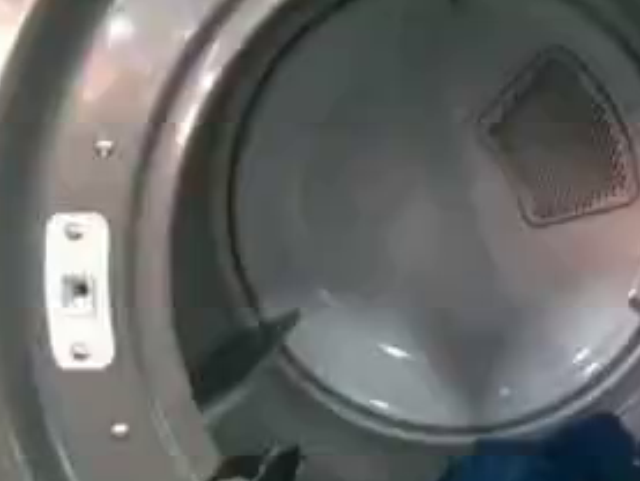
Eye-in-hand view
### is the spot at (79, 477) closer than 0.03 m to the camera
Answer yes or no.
No.

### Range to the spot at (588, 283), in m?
0.148 m.

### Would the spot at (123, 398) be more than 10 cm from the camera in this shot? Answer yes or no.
No.

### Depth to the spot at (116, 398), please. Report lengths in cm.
6.4 cm.

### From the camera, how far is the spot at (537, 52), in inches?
5.6 in.

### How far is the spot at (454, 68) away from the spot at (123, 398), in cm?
10.2 cm.

